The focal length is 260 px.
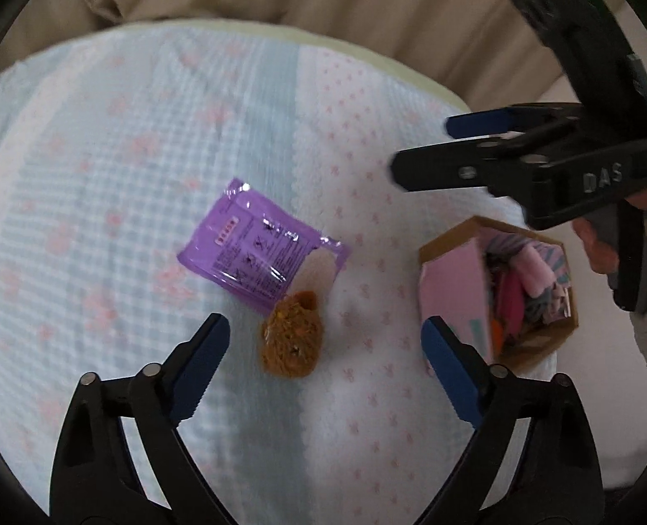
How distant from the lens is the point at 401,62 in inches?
20.00

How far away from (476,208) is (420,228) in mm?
155

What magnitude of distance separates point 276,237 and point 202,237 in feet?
0.251

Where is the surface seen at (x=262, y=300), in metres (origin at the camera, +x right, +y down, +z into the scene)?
(-0.058, 0.036, 0.239)

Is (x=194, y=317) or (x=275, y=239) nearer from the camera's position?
(x=194, y=317)

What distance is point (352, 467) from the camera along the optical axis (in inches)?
8.18

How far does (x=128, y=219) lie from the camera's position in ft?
0.704

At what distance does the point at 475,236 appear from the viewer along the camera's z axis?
0.229 meters

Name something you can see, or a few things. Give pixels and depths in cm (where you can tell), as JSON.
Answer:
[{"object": "hexagonal cardboard box", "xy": [494, 293]}, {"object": "purple plastic packet", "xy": [255, 246], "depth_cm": 25.3}]

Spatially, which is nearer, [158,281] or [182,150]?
[158,281]

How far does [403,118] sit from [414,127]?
0.026 m

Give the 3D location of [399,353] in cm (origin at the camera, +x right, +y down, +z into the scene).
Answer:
(8.4, 10.3, 26.8)

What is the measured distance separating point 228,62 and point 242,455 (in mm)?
558

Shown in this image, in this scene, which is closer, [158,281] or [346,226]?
[158,281]

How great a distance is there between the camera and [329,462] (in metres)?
0.204

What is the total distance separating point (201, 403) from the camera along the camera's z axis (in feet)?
0.621

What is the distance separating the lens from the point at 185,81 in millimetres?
289

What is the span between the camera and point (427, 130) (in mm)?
415
